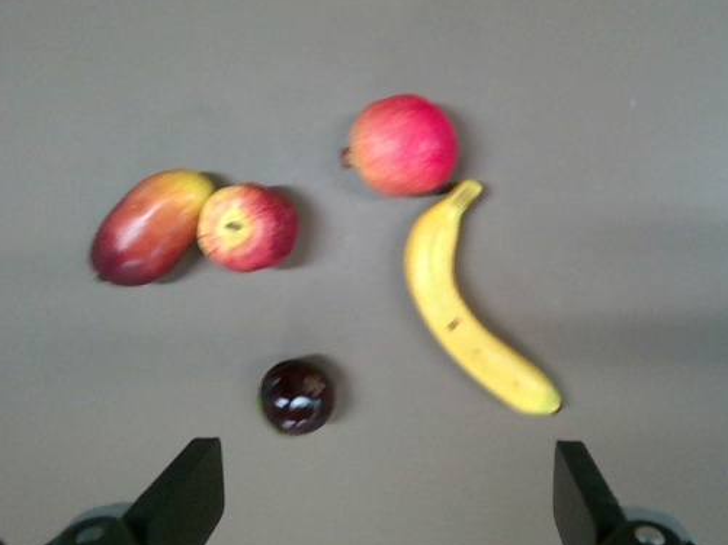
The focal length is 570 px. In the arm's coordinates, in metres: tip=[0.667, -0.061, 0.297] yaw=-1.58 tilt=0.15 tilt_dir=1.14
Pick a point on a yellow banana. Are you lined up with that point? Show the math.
Yellow banana: pixel (462, 317)
Going straight down, the gripper lands at: (458, 328)
Gap right in the image: about 0.004 m
Gap up in the image: about 0.008 m
Image right, in the arm's axes = (cos(yaw), sin(yaw)) = (cos(-1.58), sin(-1.58)) = (-0.009, -1.000)
Image up, in the arm's axes = (-sin(yaw), cos(yaw)) = (1.000, -0.009)
Move = gap right * image right + gap up * image up = 0.004 * (-0.009, -1.000) + 0.008 * (1.000, -0.009) = (0.008, -0.004) m
Goal = tip + move = (0.667, -0.061) + (0.008, -0.004) = (0.675, -0.065) m
Length of the move = sqrt(0.008^2 + (-0.004)^2) = 0.009 m
Lined up (within 0.02 m)? 0.009 < 0.02, so yes
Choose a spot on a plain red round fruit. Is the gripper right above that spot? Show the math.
Plain red round fruit: pixel (401, 143)
Going straight down, the gripper lands at: (458, 328)
Gap right in the image: about -0.033 m
Gap up in the image: about 0.134 m
Image right, in the arm's axes = (cos(yaw), sin(yaw)) = (cos(-1.58), sin(-1.58)) = (-0.009, -1.000)
Image up, in the arm's axes = (-sin(yaw), cos(yaw)) = (1.000, -0.009)
Move = gap right * image right + gap up * image up = -0.033 * (-0.009, -1.000) + 0.134 * (1.000, -0.009) = (0.134, 0.032) m
Goal = tip + move = (0.667, -0.061) + (0.134, 0.032) = (0.801, -0.029) m
Length of the move = sqrt(0.134^2 + 0.032^2) = 0.138 m
Lined up (within 0.02 m)? 0.138 >= 0.02, so no
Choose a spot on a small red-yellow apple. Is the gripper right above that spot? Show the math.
Small red-yellow apple: pixel (246, 225)
Going straight down, the gripper lands at: (458, 328)
Gap right in the image: about -0.152 m
Gap up in the image: about 0.081 m
Image right, in the arm's axes = (cos(yaw), sin(yaw)) = (cos(-1.58), sin(-1.58)) = (-0.009, -1.000)
Image up, in the arm's axes = (-sin(yaw), cos(yaw)) = (1.000, -0.009)
Move = gap right * image right + gap up * image up = -0.152 * (-0.009, -1.000) + 0.081 * (1.000, -0.009) = (0.082, 0.151) m
Goal = tip + move = (0.667, -0.061) + (0.082, 0.151) = (0.749, 0.090) m
Length of the move = sqrt(0.082^2 + 0.151^2) = 0.172 m
Lined up (within 0.02 m)? 0.172 >= 0.02, so no
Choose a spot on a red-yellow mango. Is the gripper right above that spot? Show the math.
Red-yellow mango: pixel (151, 225)
Going straight down, the gripper lands at: (458, 328)
Gap right in the image: about -0.236 m
Gap up in the image: about 0.083 m
Image right, in the arm's axes = (cos(yaw), sin(yaw)) = (cos(-1.58), sin(-1.58)) = (-0.009, -1.000)
Image up, in the arm's axes = (-sin(yaw), cos(yaw)) = (1.000, -0.009)
Move = gap right * image right + gap up * image up = -0.236 * (-0.009, -1.000) + 0.083 * (1.000, -0.009) = (0.085, 0.235) m
Goal = tip + move = (0.667, -0.061) + (0.085, 0.235) = (0.752, 0.174) m
Length of the move = sqrt(0.085^2 + 0.235^2) = 0.250 m
Lined up (within 0.02 m)? 0.250 >= 0.02, so no
